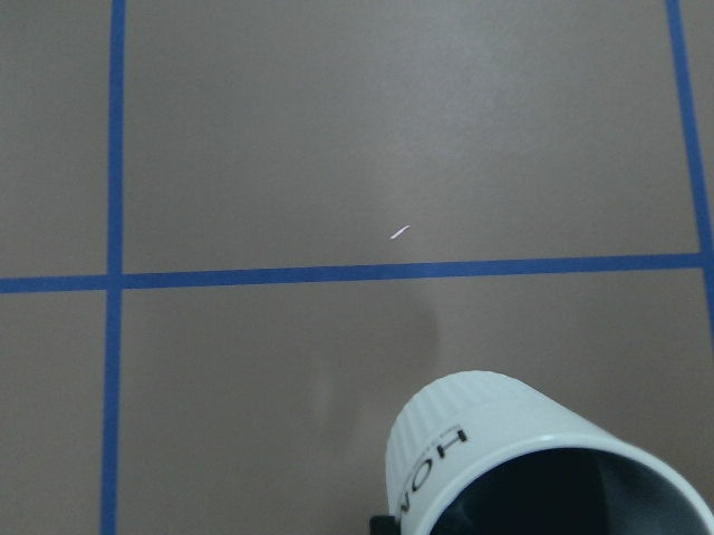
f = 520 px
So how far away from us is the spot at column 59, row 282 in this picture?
The spot at column 59, row 282 sits about 33.6 centimeters away.
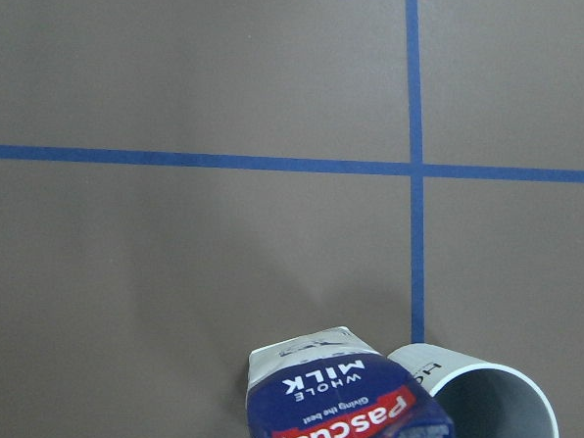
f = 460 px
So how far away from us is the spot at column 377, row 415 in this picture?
The spot at column 377, row 415 sits about 18.2 centimeters away.
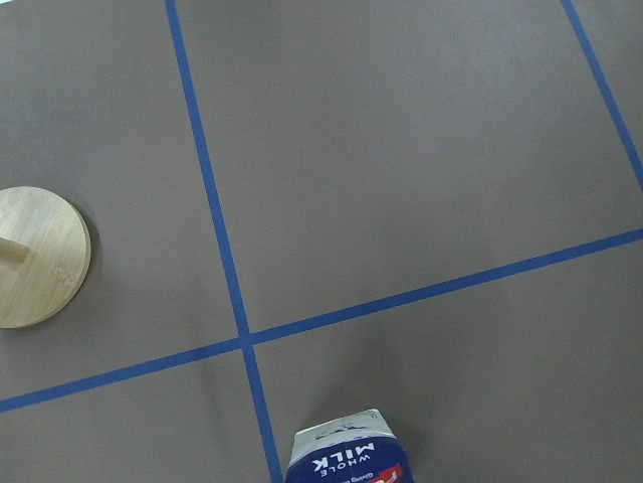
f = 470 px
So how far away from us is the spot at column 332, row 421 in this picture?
The spot at column 332, row 421 sits about 39.2 centimeters away.
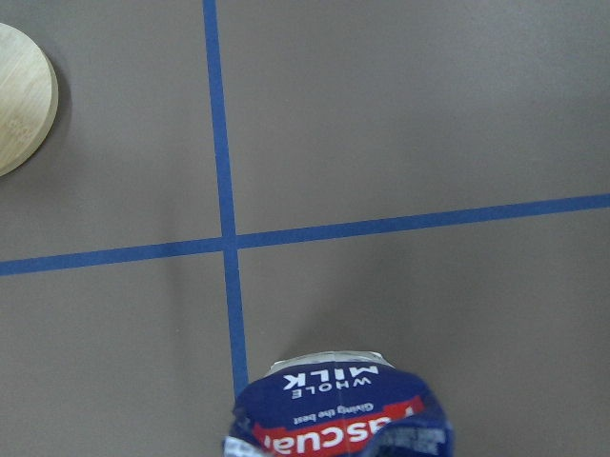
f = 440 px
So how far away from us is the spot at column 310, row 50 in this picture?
The spot at column 310, row 50 sits about 34.0 centimeters away.
